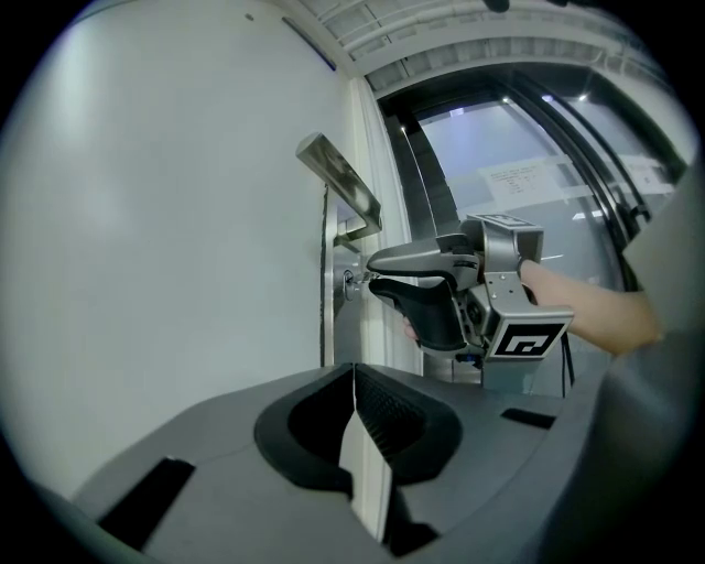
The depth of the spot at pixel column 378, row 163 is 0.33m.
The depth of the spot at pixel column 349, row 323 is 0.19m.
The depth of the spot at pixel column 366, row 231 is 0.20m.
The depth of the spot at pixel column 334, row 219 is 0.20m.
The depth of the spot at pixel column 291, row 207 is 0.16m.
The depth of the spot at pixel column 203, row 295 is 0.08m.
